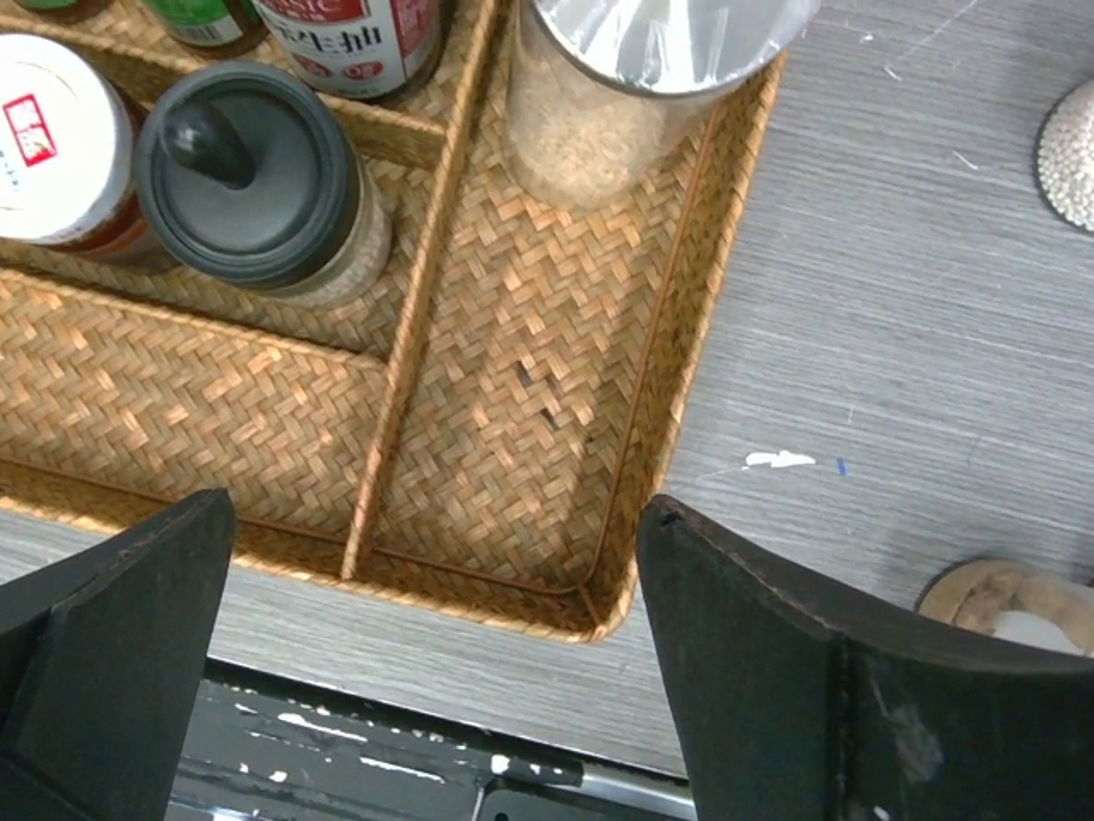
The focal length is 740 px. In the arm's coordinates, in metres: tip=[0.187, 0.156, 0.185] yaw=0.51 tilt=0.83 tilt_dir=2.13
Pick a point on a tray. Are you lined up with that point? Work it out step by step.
Tray: pixel (433, 426)
Spot straight below the gripper: (455, 442)
Error right in the image ≈ -0.010 m
Error up in the image ≈ 0.007 m
Image right, in the arm's axes = (cos(yaw), sin(yaw)) = (cos(0.51), sin(0.51)) = (0.873, 0.488)
Image up, in the arm's axes = (-sin(yaw), cos(yaw)) = (-0.488, 0.873)
Move = error right × image right + error up × image up = -0.010 × (0.873, 0.488) + 0.007 × (-0.488, 0.873) = (-0.012, 0.001) m
Goal = tip + move = (0.187, 0.156) + (-0.012, 0.001) = (0.175, 0.157) m
Distance to move = √((-0.012)² + 0.001²) = 0.012 m
Lined up (within 0.02 m)? 0.012 < 0.02, so yes
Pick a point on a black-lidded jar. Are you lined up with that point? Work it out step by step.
Black-lidded jar: pixel (262, 204)
Spot straight below the gripper: (455, 442)
Error right in the image ≈ -0.051 m
Error up in the image ≈ 0.075 m
Image right, in the arm's axes = (cos(yaw), sin(yaw)) = (cos(0.51), sin(0.51)) = (0.873, 0.488)
Image up, in the arm's axes = (-sin(yaw), cos(yaw)) = (-0.488, 0.873)
Move = error right × image right + error up × image up = -0.051 × (0.873, 0.488) + 0.075 × (-0.488, 0.873) = (-0.081, 0.041) m
Goal = tip + move = (0.187, 0.156) + (-0.081, 0.041) = (0.106, 0.197) m
Distance to move = √((-0.081)² + 0.041²) = 0.091 m
Lined up (within 0.02 m)? 0.091 ≥ 0.02, so no
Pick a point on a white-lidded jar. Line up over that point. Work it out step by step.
White-lidded jar: pixel (31, 124)
Spot straight below the gripper: (455, 442)
Error right in the image ≈ -0.125 m
Error up in the image ≈ 0.103 m
Image right, in the arm's axes = (cos(yaw), sin(yaw)) = (cos(0.51), sin(0.51)) = (0.873, 0.488)
Image up, in the arm's axes = (-sin(yaw), cos(yaw)) = (-0.488, 0.873)
Move = error right × image right + error up × image up = -0.125 × (0.873, 0.488) + 0.103 × (-0.488, 0.873) = (-0.159, 0.029) m
Goal = tip + move = (0.187, 0.156) + (-0.159, 0.029) = (0.028, 0.185) m
Distance to move = √((-0.159)² + 0.029²) = 0.162 m
Lined up to begin with (within 0.02 m)? 0.162 ≥ 0.02, so no
